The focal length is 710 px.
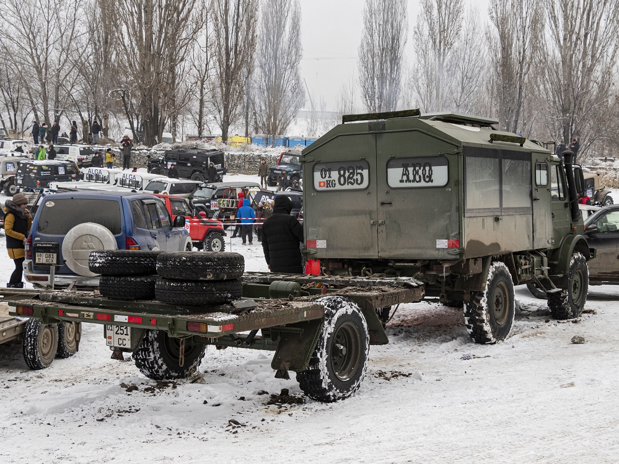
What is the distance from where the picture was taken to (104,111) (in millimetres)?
52334

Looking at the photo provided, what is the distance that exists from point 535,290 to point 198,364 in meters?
7.44

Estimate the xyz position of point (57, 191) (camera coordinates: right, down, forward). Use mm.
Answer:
(-7089, -1152, 20007)

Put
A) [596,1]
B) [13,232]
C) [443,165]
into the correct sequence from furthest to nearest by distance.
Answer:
[596,1], [13,232], [443,165]

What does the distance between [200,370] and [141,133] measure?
4272 centimetres

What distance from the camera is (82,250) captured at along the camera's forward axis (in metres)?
9.58

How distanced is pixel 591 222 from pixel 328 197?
667 centimetres

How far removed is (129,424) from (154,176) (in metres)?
23.3

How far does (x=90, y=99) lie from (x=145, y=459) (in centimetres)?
5633

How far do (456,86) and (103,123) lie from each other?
28.1m

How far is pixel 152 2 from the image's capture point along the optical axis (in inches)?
1706

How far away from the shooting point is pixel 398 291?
7575 mm

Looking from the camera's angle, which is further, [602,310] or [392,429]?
[602,310]

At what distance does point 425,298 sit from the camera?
9933 millimetres

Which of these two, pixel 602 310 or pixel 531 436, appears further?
pixel 602 310

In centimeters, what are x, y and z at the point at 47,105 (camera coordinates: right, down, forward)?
(-2171, -1052, 5882)

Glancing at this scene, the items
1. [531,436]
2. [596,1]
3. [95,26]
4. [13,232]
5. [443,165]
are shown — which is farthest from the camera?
[95,26]

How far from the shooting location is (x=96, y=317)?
5.86 meters

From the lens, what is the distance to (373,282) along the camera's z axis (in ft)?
26.4

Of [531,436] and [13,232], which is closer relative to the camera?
[531,436]

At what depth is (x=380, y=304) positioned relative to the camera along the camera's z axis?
7143 millimetres

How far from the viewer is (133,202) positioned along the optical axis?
10.9m

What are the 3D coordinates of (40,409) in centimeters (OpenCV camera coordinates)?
(-234, 155, 617)
